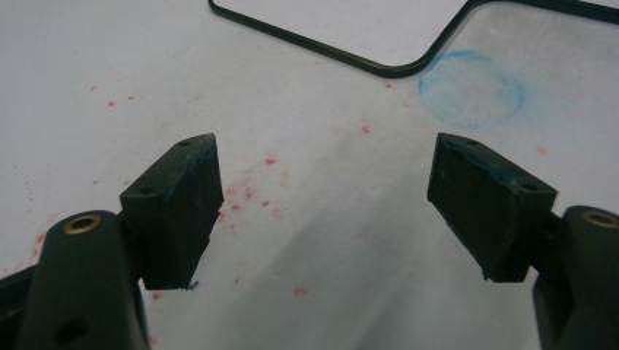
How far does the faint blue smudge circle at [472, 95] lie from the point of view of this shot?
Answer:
5.7 in
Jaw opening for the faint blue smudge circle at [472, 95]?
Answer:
1.7 in
